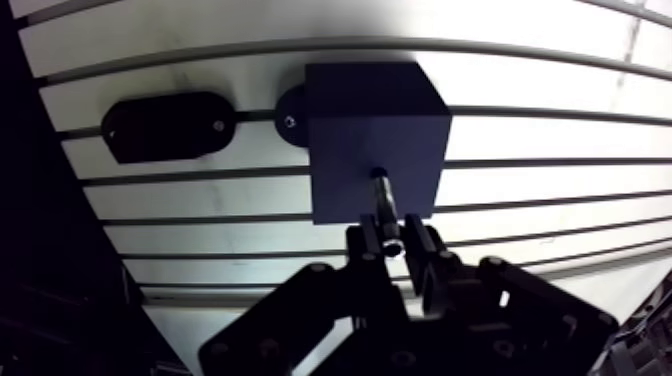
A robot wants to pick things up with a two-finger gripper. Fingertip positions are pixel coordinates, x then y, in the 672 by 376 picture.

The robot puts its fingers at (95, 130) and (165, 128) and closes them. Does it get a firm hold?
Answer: No

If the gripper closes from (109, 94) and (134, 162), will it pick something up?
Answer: Yes

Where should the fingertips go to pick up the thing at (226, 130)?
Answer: [[122, 85], [141, 167]]

